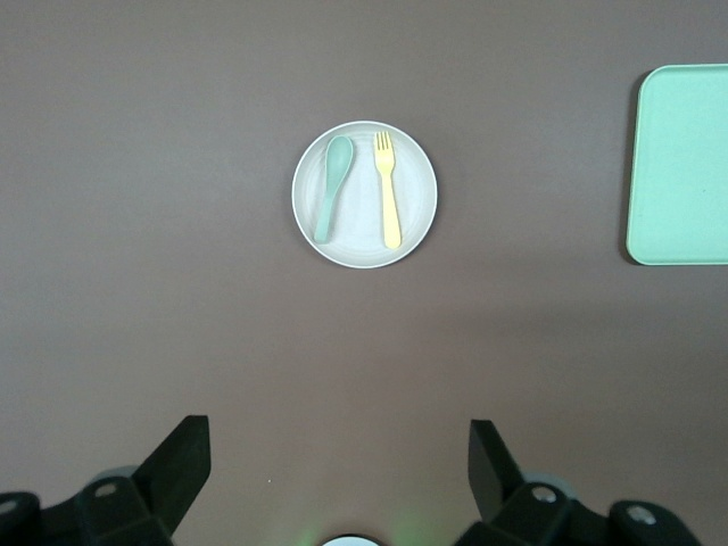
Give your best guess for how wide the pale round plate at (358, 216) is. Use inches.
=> 8.0 in.
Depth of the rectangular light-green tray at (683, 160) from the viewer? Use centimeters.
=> 59.5 cm.
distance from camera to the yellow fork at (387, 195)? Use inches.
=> 24.1 in.
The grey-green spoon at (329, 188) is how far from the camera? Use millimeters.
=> 612 mm.
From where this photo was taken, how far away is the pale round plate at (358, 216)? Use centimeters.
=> 62.8 cm.
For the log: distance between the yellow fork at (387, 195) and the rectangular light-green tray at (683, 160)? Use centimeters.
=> 40.5 cm.
